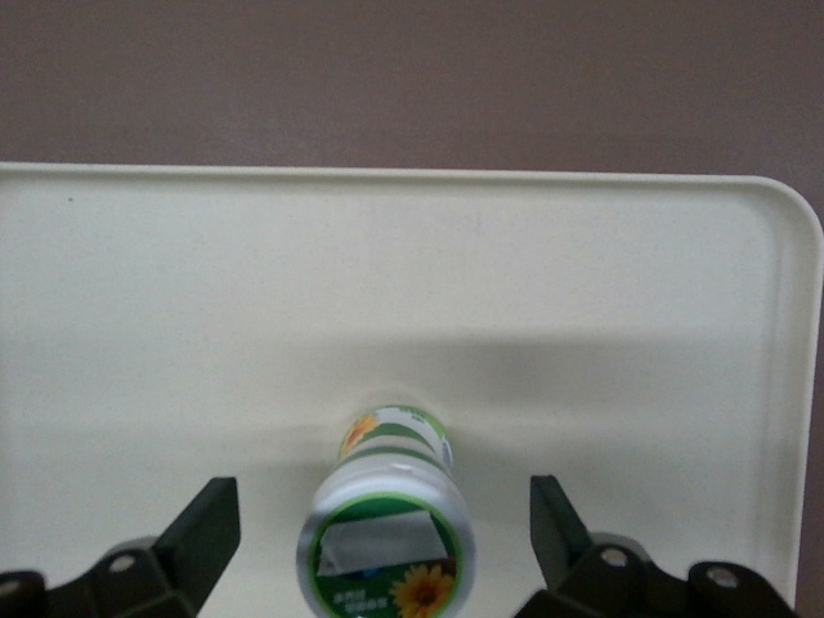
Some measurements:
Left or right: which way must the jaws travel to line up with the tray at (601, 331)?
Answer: right
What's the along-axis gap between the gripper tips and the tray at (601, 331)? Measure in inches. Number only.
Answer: 3.1
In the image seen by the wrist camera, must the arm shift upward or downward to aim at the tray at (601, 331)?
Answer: up
